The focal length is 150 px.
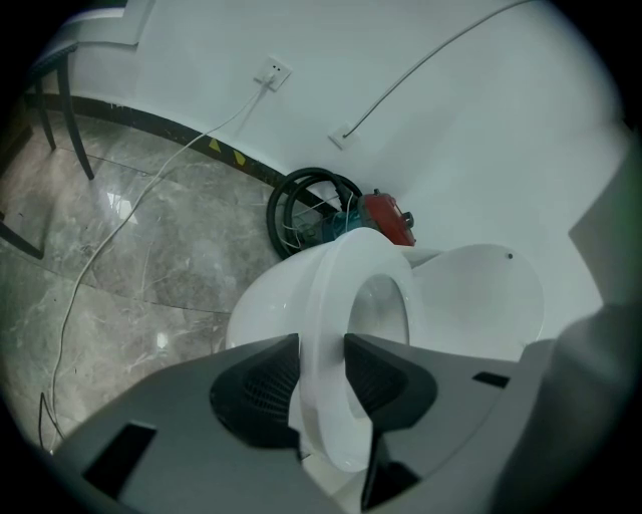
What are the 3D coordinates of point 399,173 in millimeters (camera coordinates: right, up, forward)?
(408, 444, 671)

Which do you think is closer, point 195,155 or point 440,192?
point 195,155

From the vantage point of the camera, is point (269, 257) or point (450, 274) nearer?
point (450, 274)

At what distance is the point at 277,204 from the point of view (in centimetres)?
65.8

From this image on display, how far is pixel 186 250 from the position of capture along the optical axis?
0.387m

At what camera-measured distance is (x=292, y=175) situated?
1.948 feet

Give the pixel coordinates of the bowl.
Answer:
(264, 300)

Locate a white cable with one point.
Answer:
[95,254]

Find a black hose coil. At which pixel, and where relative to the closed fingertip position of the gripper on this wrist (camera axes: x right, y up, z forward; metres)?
(311, 206), offset (-0.064, 0.361, 0.747)

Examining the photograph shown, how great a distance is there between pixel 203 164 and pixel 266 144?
0.280 metres

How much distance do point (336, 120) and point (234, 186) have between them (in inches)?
19.37

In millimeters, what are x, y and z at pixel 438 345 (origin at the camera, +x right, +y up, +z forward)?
(343, -254, 338)

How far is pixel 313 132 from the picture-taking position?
1.616 ft

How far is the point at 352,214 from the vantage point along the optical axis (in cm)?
60.1

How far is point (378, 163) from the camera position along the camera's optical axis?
24.63 inches

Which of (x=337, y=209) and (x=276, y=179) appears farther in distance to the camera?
(x=337, y=209)

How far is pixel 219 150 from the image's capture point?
19.02 inches

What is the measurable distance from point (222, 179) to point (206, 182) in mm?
72

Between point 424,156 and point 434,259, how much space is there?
55.4 centimetres

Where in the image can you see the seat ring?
[336, 300]

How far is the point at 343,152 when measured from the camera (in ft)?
1.899
